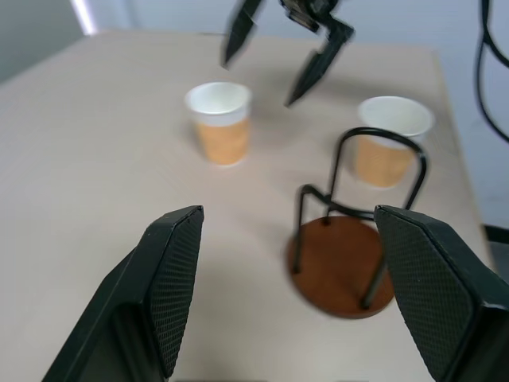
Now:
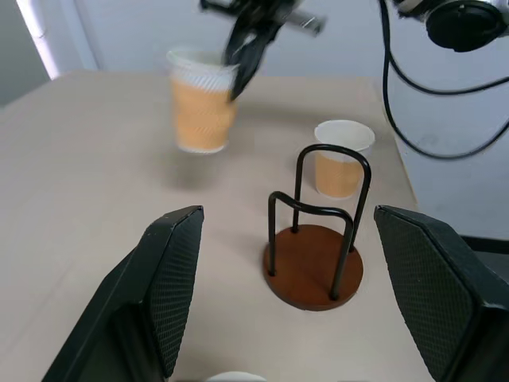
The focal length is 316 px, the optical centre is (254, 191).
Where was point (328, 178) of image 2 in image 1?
[370, 166]
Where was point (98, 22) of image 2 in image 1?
out of view
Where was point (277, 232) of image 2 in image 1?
[304, 224]
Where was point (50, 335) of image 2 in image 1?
[61, 311]
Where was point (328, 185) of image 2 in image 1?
[370, 173]
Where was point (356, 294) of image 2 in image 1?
[391, 305]
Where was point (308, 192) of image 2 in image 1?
[346, 179]
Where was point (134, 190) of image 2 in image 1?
[157, 162]
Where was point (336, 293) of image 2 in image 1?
[368, 301]
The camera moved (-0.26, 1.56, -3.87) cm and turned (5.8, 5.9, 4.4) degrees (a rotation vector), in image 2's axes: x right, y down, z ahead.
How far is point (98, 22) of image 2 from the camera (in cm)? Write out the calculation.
Match in image 1: out of view, so can't triangulate
Depth ≈ 88.8 cm
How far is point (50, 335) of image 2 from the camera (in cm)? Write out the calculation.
Match in image 1: (61, 311)
Lens distortion: small
Without the rotation = (61, 311) rotated by (-5.8, -5.9, -4.4) degrees = (14, 378)
Shift in y = 378 - 335 = 43 px
Pixels from centre = 378 - 191 = 187 px
Depth = (focal length × move down - pixels from centre × move ahead) / shift = (316 × 1.56 - 187 × (-3.87)) / 43 = (492.96 - (-723.69)) / 43 = 1216.65 / 43 = 28.3 cm
